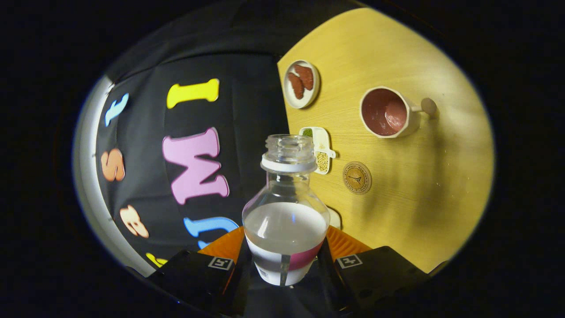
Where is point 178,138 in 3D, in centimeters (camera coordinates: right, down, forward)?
(-50.9, -14.3, 53.5)

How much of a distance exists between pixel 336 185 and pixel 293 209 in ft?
1.22

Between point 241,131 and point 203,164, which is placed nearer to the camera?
point 203,164

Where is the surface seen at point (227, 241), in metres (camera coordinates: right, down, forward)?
(-0.046, 0.069, 0.091)

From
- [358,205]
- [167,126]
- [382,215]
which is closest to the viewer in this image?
[382,215]

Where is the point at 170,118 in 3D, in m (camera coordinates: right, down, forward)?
(-0.580, -0.266, 0.514)

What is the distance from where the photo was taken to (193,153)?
56.5 centimetres

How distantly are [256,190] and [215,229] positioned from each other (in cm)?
32.7

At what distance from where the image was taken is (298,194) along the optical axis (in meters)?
0.08

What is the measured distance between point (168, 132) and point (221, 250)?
2.391ft

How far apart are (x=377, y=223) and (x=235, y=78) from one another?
94.2 centimetres

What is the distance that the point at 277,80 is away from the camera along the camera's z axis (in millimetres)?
704

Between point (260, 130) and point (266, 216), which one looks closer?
point (266, 216)

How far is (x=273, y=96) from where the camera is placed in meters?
0.69

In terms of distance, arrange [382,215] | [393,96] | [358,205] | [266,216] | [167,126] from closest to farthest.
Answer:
[266,216] < [393,96] < [382,215] < [358,205] < [167,126]

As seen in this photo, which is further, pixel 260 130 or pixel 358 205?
pixel 260 130

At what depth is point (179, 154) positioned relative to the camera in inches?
21.27

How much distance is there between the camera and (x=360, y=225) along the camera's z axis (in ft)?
1.13

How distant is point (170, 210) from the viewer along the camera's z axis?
0.52 metres

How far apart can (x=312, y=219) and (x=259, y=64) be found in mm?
964

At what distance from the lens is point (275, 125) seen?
2.288ft

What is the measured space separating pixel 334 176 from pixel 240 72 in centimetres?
79.1

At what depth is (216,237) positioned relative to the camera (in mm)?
596
